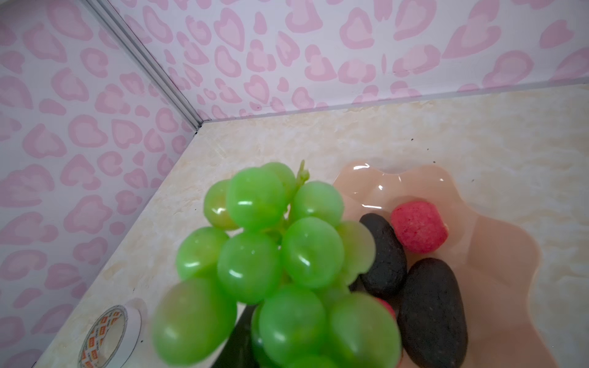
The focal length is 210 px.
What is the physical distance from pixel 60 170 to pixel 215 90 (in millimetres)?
394

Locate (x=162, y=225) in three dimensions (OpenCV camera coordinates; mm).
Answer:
(-293, 87, 464)

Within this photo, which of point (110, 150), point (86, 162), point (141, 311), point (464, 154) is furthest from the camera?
point (110, 150)

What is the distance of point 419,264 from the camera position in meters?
0.211

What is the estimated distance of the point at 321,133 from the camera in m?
0.438

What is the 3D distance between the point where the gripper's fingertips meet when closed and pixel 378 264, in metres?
0.155

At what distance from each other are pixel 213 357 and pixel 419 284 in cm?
21.5

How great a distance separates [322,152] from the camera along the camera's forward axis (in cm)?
40.8

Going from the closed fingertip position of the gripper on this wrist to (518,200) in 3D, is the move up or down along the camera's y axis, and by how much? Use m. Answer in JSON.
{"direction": "up", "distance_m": 0.033}

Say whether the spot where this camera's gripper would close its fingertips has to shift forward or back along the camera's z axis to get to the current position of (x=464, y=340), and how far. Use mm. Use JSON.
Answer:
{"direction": "forward", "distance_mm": 73}

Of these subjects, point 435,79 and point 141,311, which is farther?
point 435,79

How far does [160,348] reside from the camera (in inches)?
2.36

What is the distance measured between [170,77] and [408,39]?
62.1 cm

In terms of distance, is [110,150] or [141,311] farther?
[110,150]

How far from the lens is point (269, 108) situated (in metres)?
0.578

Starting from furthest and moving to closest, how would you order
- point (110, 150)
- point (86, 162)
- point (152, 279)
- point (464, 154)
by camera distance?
point (110, 150) > point (86, 162) > point (152, 279) > point (464, 154)

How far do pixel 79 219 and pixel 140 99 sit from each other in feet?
1.067

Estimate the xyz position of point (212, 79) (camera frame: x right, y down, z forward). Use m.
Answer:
(-0.221, -0.269, 0.567)

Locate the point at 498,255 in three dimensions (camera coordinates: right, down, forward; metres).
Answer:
(0.189, 0.061, 0.189)

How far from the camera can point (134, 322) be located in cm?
33.5

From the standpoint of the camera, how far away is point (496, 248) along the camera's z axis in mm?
192

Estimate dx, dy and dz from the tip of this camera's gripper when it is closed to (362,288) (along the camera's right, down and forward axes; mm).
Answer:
(76, 55, 128)

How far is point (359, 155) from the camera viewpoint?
0.373 m

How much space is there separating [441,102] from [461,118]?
4.9 cm

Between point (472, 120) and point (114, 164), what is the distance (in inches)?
30.93

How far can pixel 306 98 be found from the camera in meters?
0.515

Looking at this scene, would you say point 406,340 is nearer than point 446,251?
Yes
